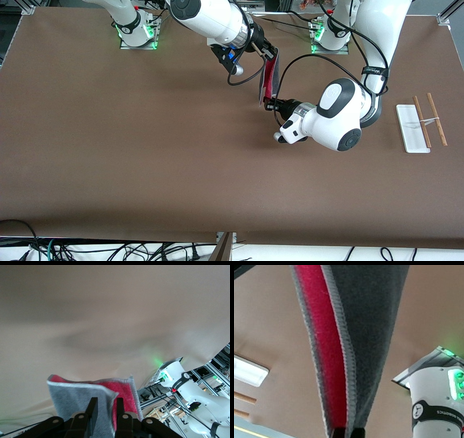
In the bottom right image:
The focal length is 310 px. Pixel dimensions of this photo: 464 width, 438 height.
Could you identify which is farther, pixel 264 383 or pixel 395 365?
pixel 264 383

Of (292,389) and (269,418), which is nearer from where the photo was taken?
(292,389)

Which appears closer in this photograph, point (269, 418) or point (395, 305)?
point (395, 305)

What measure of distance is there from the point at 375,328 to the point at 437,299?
48.9cm

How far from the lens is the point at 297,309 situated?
2.314ft

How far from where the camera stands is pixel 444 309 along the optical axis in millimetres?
635

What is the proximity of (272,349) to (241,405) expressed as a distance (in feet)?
0.76

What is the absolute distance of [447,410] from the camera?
0.71m

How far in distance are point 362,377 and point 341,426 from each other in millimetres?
27

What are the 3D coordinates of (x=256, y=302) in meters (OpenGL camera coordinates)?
(-0.208, 0.111, -0.710)

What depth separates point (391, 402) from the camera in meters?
0.95

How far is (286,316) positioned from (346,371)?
598mm

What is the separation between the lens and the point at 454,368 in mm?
766

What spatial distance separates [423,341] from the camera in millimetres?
723

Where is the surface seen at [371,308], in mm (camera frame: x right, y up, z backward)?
(13, 24, -170)

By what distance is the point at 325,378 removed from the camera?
0.570 ft

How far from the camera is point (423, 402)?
0.74 meters

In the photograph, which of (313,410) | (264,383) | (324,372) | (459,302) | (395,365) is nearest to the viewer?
(324,372)

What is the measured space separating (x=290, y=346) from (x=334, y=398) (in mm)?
665

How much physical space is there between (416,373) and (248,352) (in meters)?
0.46

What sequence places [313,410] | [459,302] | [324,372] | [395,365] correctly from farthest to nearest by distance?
[313,410] → [395,365] → [459,302] → [324,372]

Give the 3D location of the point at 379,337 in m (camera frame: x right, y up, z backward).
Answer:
(0.017, 0.008, -0.166)

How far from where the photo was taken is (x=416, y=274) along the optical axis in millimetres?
580
